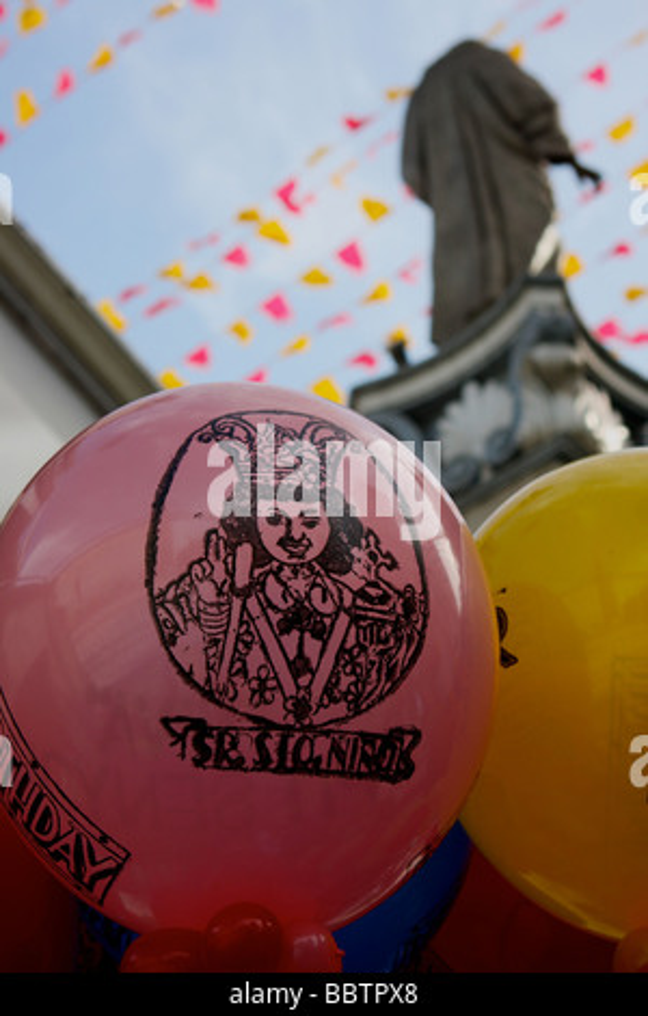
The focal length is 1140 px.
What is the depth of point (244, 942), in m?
1.295
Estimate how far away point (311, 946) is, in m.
1.328
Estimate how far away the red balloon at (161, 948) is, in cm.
130.8
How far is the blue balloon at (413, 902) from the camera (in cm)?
171.6
